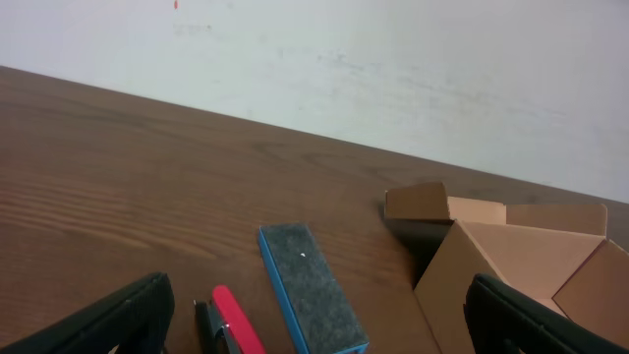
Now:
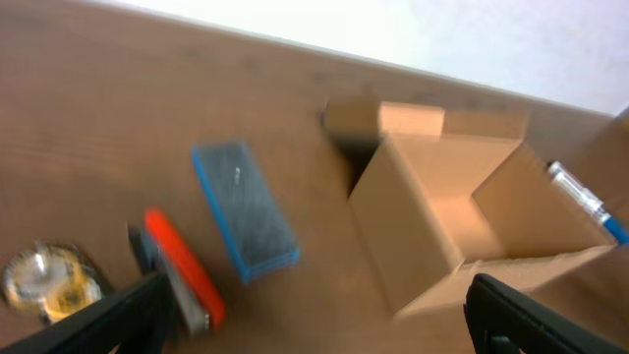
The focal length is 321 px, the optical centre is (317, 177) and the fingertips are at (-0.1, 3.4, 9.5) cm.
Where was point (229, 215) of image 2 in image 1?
[294, 297]
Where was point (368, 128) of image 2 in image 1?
[435, 214]
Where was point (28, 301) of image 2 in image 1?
out of view
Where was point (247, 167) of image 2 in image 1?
[312, 248]
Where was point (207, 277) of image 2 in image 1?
out of view
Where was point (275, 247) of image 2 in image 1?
[342, 337]
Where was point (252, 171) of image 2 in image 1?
[317, 252]
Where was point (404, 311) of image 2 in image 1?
out of view
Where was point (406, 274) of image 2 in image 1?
out of view
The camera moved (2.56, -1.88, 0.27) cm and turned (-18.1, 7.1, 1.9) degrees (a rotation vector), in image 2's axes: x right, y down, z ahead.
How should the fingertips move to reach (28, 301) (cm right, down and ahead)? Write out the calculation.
Match in image 1: out of view, so can't triangulate
Estimated depth ≈ 21.4 cm
Right of the camera ≈ -19.6 cm
Down from the camera ≈ 8.4 cm
Offset = (right, down, depth) − fingertips = (-19.6, 8.4, 21.4) − (-0.1, 3.4, 9.5) = (-19.5, 5.0, 11.9) cm
Would the fingertips close on that exact spot? no
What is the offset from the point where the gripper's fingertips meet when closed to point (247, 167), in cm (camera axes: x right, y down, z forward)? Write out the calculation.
Match in image 1: (312, 248)
Lens distortion: small
Corrected for the turn = (312, 248) rotated by (18.1, -7.1, -1.9) degrees = (273, 146)
Shift in x = 273 − 247 = 26 px
Pixels from centre = 273 − 317 = -44 px
Depth = (focal length × move right − pixels from centre × move ahead) / shift = (321 × 2.56 − (-44) × 0.27) / 26 = (821.76 − (-11.88)) / 26 = 833.64 / 26 = 32.1 cm
Right of the camera = (x − centre x) × depth / focal length = (247 − 317) × 32.1 / 321 = -7.0 cm
Down from the camera = (y − centre y) × depth / focal length = (167 − 177) × 32.1 / 321 = -1.0 cm
Offset = (right, down, depth) − fingertips = (-7.0, -1.0, 32.1) − (-0.1, 3.4, 9.5) = (-6.9, -4.4, 22.6) cm
Would the fingertips close on that exact spot? no
